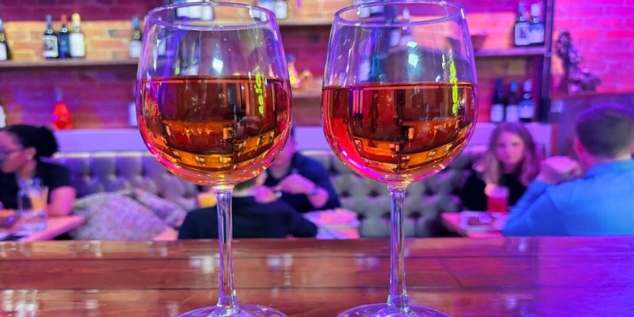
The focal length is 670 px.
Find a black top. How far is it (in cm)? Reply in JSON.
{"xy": [249, 221], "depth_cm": 315.2}
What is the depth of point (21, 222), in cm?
341.4
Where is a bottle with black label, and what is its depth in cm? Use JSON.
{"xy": [64, 38], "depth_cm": 438.5}
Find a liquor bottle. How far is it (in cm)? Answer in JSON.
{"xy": [77, 38], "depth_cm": 433.4}
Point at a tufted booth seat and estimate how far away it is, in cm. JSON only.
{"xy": [343, 180], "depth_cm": 444.0}
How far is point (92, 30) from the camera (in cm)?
447.5
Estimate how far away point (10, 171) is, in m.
3.89
